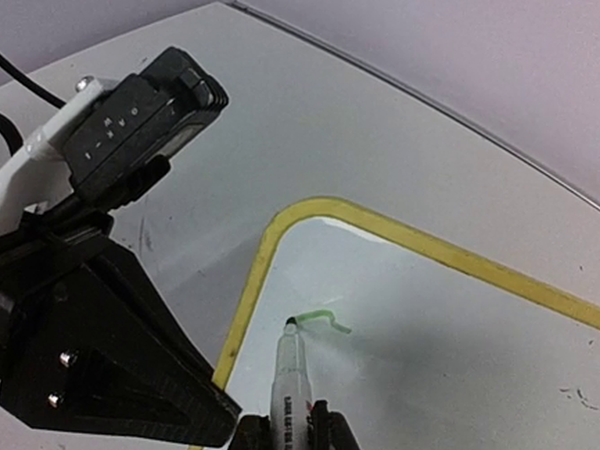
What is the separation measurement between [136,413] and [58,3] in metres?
0.567

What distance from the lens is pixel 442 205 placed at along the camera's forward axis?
0.435 meters

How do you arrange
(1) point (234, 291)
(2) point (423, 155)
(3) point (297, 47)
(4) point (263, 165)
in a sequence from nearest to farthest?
(1) point (234, 291), (4) point (263, 165), (2) point (423, 155), (3) point (297, 47)

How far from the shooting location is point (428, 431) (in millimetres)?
144

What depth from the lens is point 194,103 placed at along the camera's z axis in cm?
13.6

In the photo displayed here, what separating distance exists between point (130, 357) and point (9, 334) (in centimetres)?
4.1

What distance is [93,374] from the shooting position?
0.550ft

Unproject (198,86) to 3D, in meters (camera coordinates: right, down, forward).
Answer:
(-0.030, -0.041, 0.136)

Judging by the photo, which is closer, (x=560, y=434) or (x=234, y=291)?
(x=560, y=434)

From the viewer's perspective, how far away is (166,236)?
0.382m

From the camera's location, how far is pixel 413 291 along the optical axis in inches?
5.45

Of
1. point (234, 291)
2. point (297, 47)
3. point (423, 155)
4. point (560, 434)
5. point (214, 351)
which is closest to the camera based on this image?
point (560, 434)

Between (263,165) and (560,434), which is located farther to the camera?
(263,165)

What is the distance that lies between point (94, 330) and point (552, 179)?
530mm

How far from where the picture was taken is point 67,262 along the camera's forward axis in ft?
0.488

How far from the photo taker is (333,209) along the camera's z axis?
0.142 m

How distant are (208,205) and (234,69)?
0.768 ft

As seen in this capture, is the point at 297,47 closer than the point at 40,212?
No

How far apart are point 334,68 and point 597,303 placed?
414mm

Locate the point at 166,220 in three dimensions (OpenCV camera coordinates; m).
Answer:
(-0.112, -0.003, 0.392)

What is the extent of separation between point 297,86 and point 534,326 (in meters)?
0.470

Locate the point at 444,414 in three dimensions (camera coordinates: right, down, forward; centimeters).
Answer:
(4.6, 6.2, 14.2)

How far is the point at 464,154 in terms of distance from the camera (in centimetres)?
49.2
